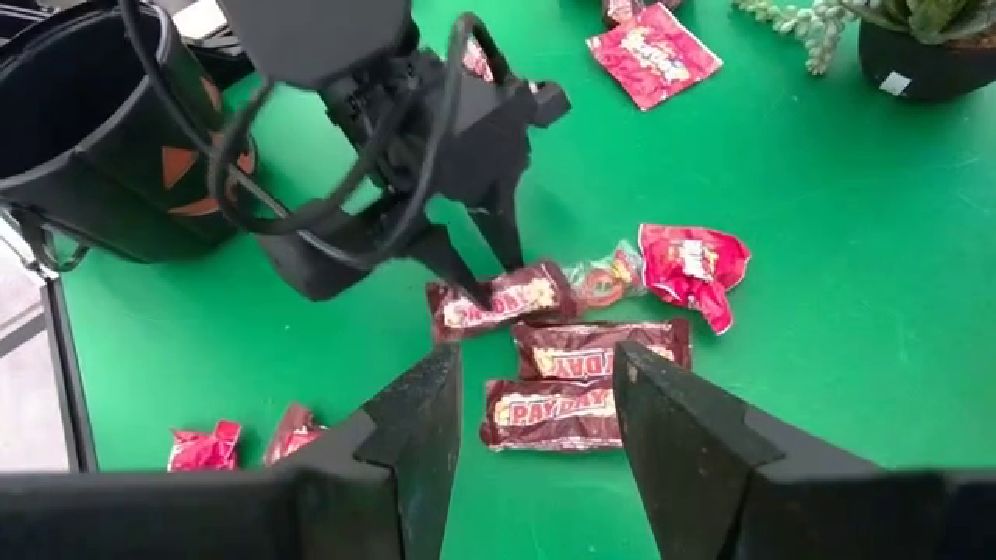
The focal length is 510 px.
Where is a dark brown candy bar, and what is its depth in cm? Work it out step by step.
Pixel: (565, 350)
Opposite edges: (601, 323), (602, 376)
Apparent size = √((602 − 601)² + (376 − 323)²) = 53 px
True size ≈ 3.0 cm
Depth = focal length × true size / apparent size = 510 × 3.0 / 53 = 28.9 cm
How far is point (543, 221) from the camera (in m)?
0.359
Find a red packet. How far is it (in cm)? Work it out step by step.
Pixel: (651, 55)
Opposite edges: (614, 76), (692, 34)
Apparent size = √((692 − 614)² + (76 − 34)²) = 89 px
True size ≈ 7.0 cm
Depth = focal length × true size / apparent size = 510 × 7.0 / 89 = 40.1 cm
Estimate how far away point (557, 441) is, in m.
0.272
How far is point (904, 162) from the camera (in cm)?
32.2
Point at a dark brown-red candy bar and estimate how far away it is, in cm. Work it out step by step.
Pixel: (545, 414)
Opposite edges: (550, 381), (551, 450)
Apparent size = √((551 − 550)² + (450 − 381)²) = 69 px
True size ≈ 3.7 cm
Depth = focal length × true size / apparent size = 510 × 3.7 / 69 = 27.3 cm
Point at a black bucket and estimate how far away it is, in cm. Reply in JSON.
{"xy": [101, 164], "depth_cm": 29.8}
